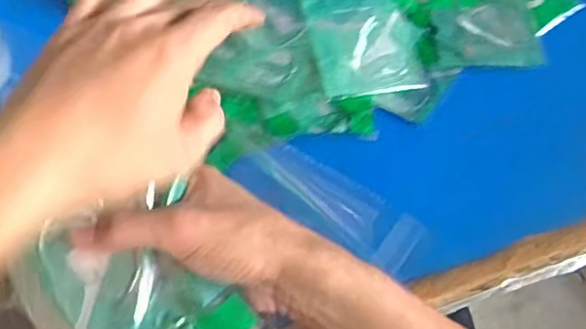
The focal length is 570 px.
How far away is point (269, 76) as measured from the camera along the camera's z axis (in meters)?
0.528

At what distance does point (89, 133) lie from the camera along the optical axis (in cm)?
24.2

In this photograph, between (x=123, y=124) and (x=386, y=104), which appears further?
(x=386, y=104)

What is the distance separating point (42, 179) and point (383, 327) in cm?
19.4

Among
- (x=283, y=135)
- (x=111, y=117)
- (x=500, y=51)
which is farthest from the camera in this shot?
(x=500, y=51)

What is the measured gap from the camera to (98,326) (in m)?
0.321

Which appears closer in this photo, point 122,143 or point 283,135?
point 122,143

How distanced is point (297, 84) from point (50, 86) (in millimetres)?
308

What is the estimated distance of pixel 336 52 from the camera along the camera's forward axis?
53.1 centimetres

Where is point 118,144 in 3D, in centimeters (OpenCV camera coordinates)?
(-7.6, -0.9, 25.0)

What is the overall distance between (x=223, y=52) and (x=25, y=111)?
0.309m

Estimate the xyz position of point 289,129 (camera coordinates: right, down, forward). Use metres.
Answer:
(-0.003, -0.033, 0.520)

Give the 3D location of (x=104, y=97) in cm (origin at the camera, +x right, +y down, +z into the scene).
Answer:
(-8.1, -2.9, 24.5)

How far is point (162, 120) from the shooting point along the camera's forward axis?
0.260 metres

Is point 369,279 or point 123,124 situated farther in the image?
point 369,279

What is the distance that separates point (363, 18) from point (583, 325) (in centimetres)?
89.5

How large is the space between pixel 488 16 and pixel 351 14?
0.157 meters

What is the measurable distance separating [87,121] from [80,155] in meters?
0.015

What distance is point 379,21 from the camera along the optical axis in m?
0.552

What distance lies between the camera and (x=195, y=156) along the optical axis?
279 mm

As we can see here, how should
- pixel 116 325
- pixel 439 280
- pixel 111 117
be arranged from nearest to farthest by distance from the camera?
pixel 111 117 < pixel 116 325 < pixel 439 280

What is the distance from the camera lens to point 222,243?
1.034ft

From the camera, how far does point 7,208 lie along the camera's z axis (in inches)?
8.72
